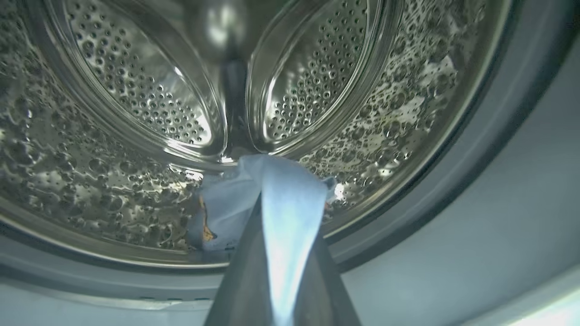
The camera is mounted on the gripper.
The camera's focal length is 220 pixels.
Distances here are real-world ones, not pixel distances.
Question: how far apart the spot at (61, 261) and the spot at (79, 273)
Tell me briefly.
Answer: I get 16 mm.

Question: How far into the scene is the spot at (79, 273), counting from the camera? Tell me briefly.
Answer: Roughly 152 mm from the viewpoint.

Question: From the camera, how far is the spot at (96, 282)? Tell me briefly.
Answer: It's 154 mm away.

Question: How much distance separates the camera from the spot at (61, 261)? Tell me briefly.
Answer: It's about 149 mm away.

